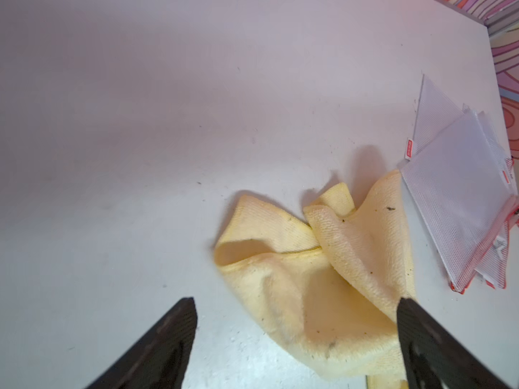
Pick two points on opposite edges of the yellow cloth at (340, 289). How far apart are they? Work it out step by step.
Real size ≈ 14.7 cm
Opposite edges: (243, 303), (413, 280)
Size in pixels = √((413 - 243)² + (303 - 280)²) = 172 px
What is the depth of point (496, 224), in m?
0.395
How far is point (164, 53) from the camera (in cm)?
19.0
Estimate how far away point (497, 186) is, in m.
0.427
